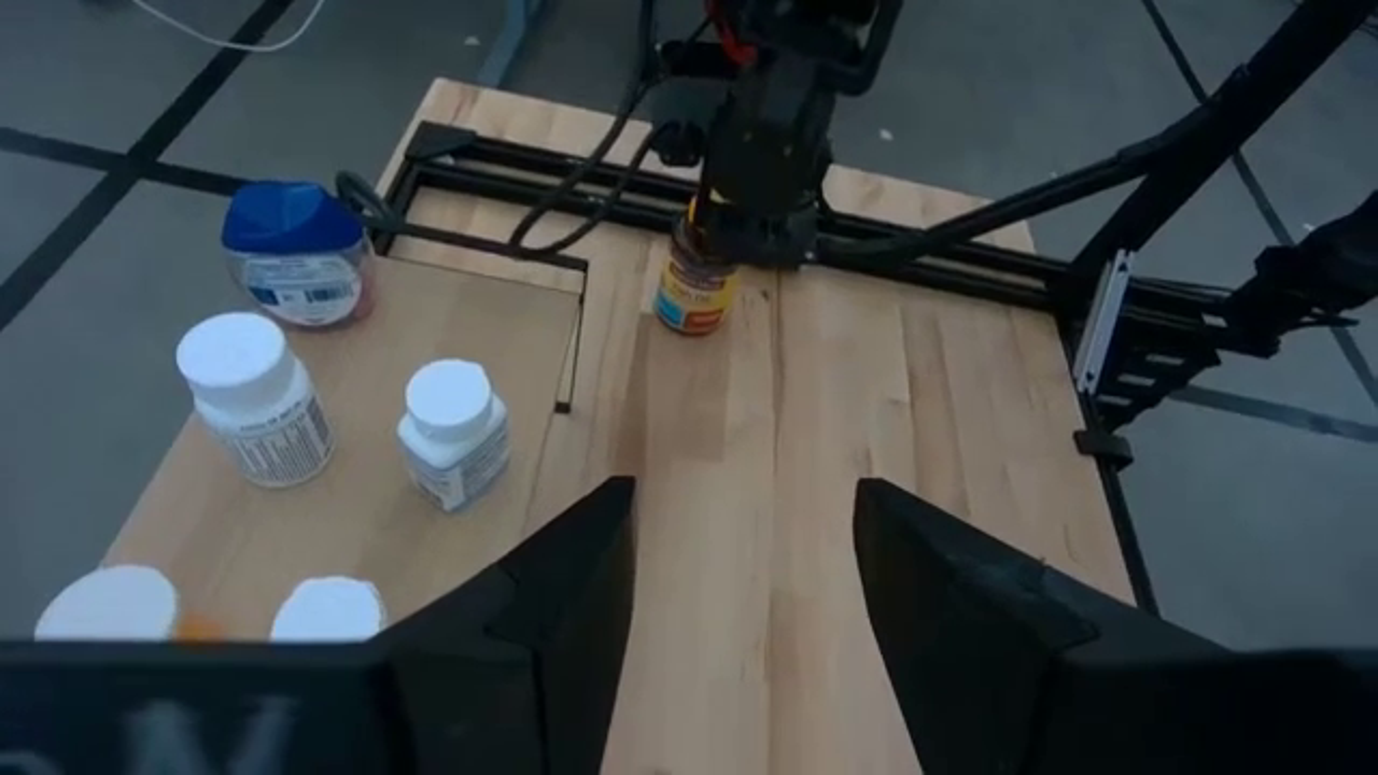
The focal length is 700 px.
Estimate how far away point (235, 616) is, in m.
0.34
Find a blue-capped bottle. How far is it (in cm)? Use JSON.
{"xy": [293, 240], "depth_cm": 37.3}
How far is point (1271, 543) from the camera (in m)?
1.72
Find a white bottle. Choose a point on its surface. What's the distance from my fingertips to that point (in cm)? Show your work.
Where the fingertips would meet: at (758, 516), depth ~ 11.0 cm
White bottle: at (255, 401), depth ~ 31.8 cm
Forward = object depth - fingertip depth = 31.8 - 11.0 = 20.8 cm
Right of the fingertips ~ -21.1 cm
Down from the fingertips ~ -1.6 cm
Straight-line distance = sqrt(forward**2 + right**2 + down**2) = sqrt(20.8**2 + (-21.1)**2 + (-1.6)**2) = 29.7 cm
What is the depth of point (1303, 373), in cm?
213.1
